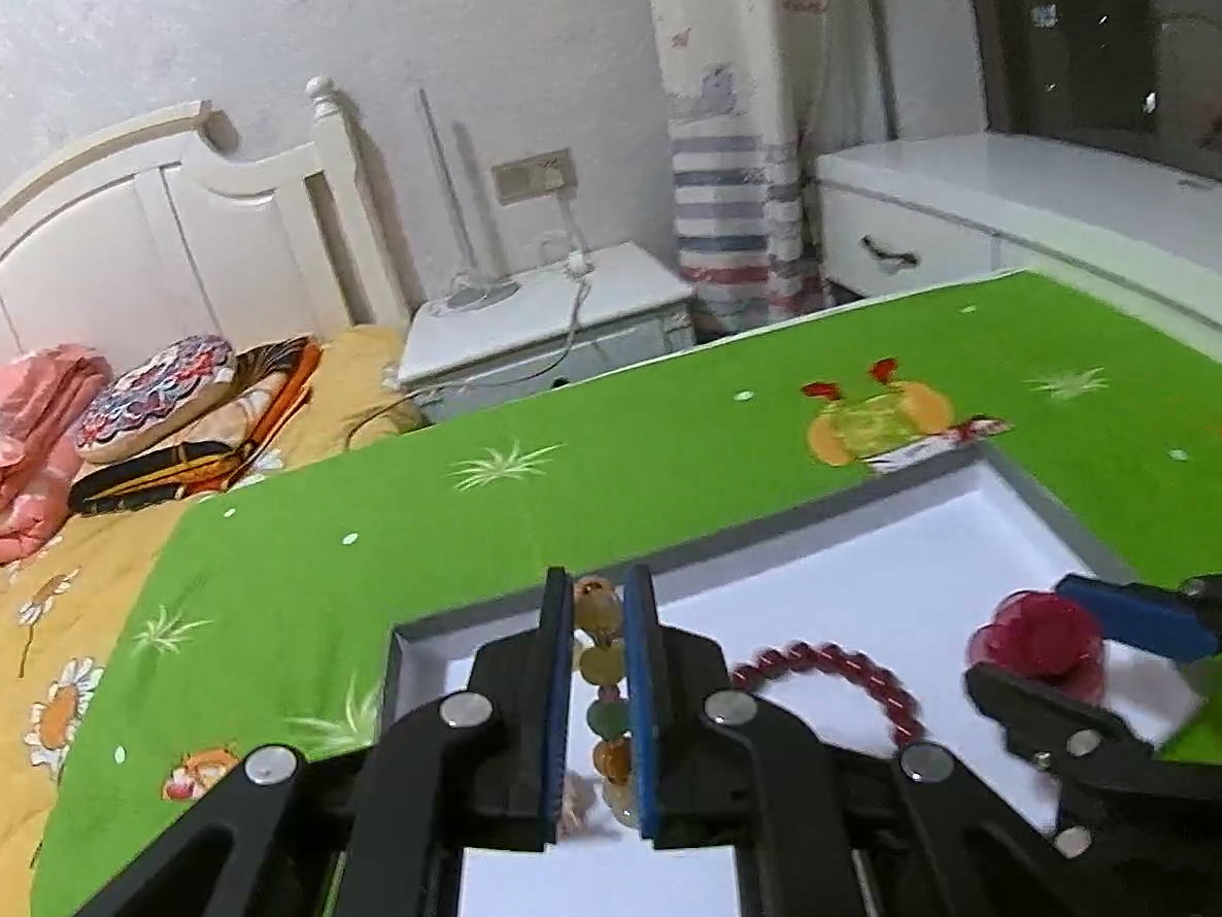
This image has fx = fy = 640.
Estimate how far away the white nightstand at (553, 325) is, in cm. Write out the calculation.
True size ≈ 52.2 cm
Endpoints: (398, 371), (689, 286)
Size in pixels = √((689 − 398)² + (371 − 286)²) = 303 px
Depth = focal length × true size / size in pixels = 640 × 52.2 / 303 = 110.3 cm
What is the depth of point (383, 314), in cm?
133.9
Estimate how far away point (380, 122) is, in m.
1.17
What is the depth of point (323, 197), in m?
1.20
